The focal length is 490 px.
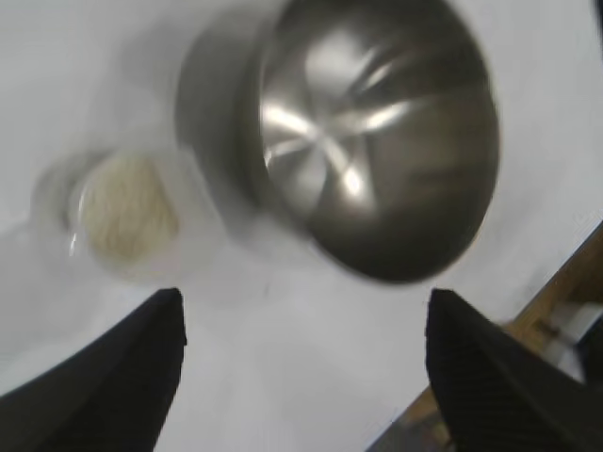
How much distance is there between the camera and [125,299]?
295mm

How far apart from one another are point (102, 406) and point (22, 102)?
0.240m

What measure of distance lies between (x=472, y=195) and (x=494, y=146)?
0.040 meters

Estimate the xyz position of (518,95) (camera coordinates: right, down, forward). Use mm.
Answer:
(246, -138, 571)

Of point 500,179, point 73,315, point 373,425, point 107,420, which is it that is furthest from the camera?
point 500,179

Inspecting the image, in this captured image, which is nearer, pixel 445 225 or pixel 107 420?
pixel 107 420

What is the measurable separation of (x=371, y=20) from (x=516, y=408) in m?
0.327

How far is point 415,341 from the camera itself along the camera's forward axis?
459 millimetres

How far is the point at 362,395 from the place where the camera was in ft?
1.364

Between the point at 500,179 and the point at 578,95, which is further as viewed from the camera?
the point at 578,95

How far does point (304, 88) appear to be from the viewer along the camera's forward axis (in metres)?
0.371

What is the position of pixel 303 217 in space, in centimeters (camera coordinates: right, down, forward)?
(-0.3, 0.3, 36.3)

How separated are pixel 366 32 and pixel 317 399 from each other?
0.286 meters

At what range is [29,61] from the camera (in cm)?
26.6

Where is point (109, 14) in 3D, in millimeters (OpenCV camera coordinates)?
(-118, -119, 293)

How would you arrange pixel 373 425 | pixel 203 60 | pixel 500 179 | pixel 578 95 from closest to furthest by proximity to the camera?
pixel 203 60, pixel 373 425, pixel 500 179, pixel 578 95

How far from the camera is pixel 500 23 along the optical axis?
21.52 inches

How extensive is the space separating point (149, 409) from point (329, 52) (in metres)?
0.322

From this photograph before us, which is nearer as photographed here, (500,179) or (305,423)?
(305,423)

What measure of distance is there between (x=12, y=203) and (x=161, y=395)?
203mm

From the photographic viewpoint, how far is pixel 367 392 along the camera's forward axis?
16.53 inches

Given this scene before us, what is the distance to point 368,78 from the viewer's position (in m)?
0.390

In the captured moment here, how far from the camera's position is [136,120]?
0.300 m
